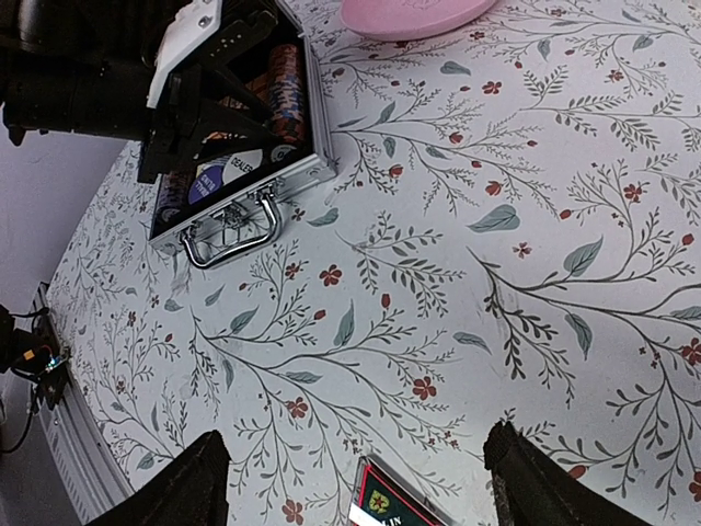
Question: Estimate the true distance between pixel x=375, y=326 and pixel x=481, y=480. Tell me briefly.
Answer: About 116 millimetres apart.

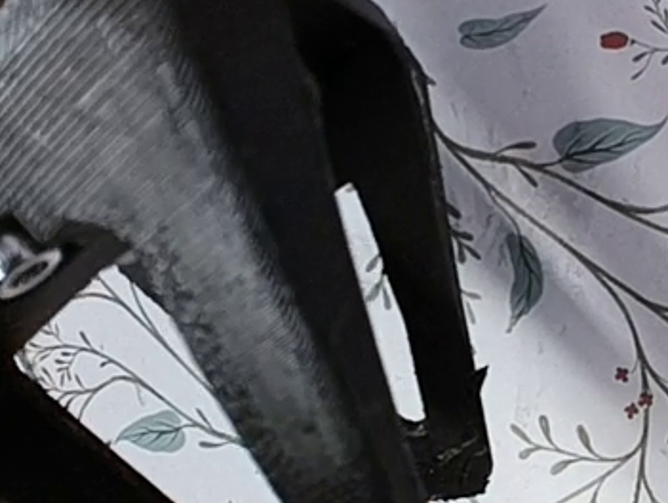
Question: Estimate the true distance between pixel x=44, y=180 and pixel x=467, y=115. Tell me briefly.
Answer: About 154 millimetres apart.

